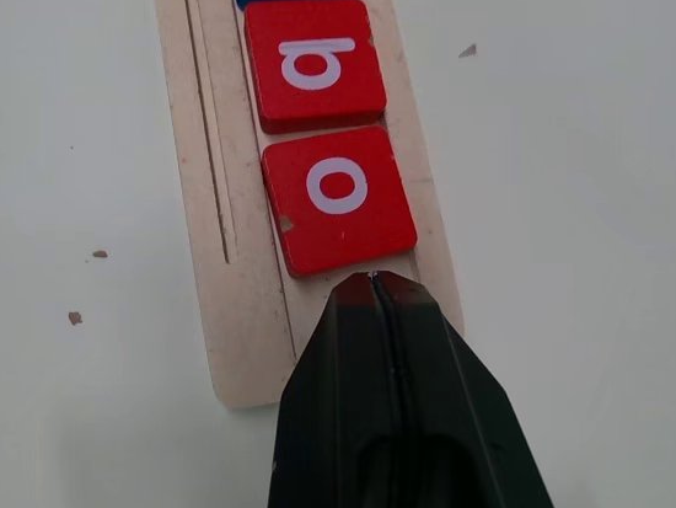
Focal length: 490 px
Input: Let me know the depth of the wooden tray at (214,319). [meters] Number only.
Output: 0.111
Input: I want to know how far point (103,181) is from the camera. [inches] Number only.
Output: 4.6
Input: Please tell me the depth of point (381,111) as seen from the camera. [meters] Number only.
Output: 0.121
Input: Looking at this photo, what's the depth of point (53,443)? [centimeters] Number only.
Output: 10.8
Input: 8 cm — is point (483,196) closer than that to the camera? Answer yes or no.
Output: No.
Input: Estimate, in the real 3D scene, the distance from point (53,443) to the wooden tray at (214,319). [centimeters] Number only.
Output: 4.6
